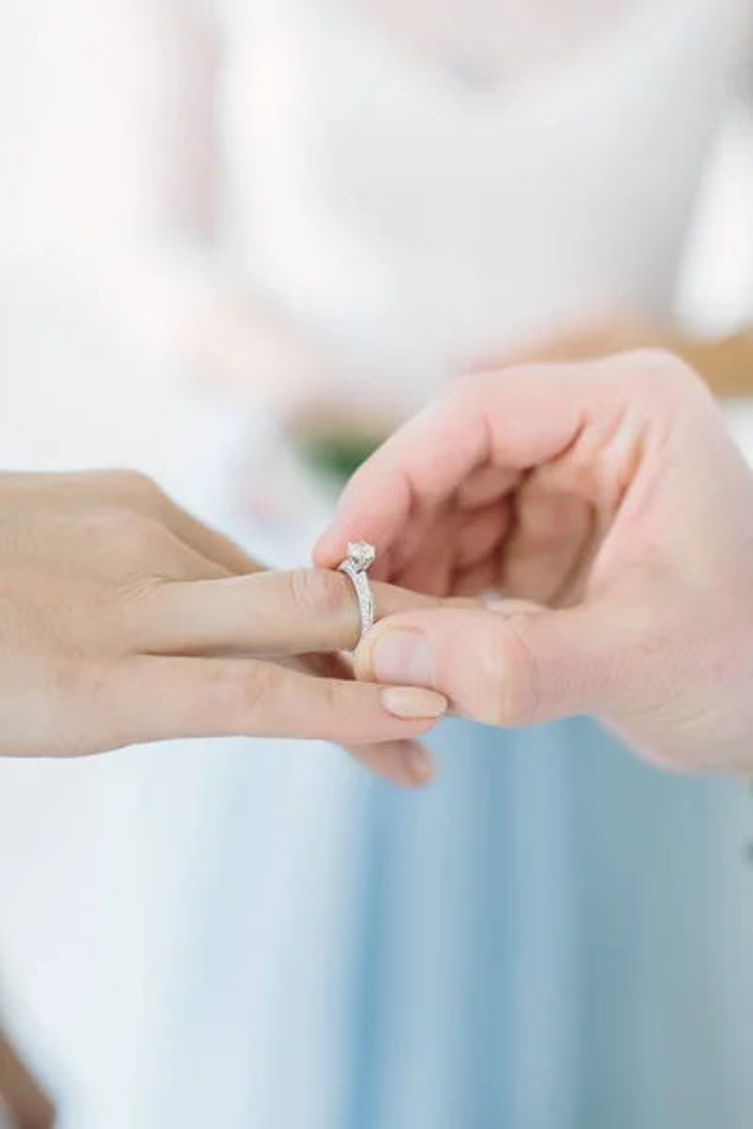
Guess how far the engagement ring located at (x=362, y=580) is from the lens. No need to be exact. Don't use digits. four hundred six millimetres
